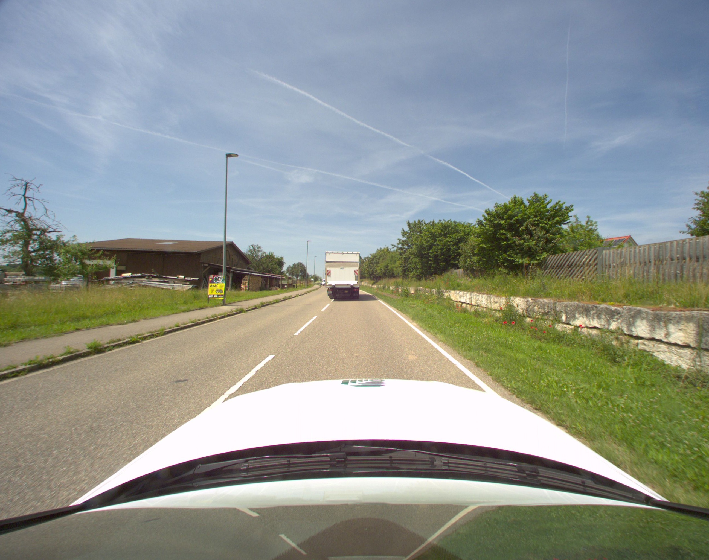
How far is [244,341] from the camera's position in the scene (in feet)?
21.9

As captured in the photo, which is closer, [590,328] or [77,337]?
[590,328]

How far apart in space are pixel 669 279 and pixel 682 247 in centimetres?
76

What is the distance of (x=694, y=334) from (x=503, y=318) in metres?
4.63

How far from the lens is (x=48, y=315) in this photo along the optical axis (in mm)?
7554

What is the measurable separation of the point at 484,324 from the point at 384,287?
30.6 meters

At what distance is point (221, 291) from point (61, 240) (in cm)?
1368

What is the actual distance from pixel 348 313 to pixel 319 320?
221cm

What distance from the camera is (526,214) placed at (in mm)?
11259

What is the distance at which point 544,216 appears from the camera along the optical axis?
12.0m

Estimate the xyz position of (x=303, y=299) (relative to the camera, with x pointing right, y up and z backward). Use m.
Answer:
(-4.58, -1.67, -21.86)

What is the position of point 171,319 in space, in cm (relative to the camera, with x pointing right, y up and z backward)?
(-657, -142, -928)

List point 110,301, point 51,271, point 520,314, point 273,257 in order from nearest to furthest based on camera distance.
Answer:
point 520,314 < point 110,301 < point 51,271 < point 273,257

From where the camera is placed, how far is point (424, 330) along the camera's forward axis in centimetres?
780

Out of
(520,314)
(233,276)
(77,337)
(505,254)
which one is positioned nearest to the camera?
(77,337)

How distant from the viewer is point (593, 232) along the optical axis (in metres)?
19.6

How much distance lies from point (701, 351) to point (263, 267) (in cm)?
5853

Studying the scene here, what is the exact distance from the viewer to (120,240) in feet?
117

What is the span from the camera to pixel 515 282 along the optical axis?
10.2 m

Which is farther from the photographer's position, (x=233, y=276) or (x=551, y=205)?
(x=233, y=276)

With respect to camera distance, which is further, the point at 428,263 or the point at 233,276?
the point at 233,276

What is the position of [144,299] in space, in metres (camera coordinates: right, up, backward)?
(-9.79, -0.93, -12.07)

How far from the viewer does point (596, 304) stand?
572 cm
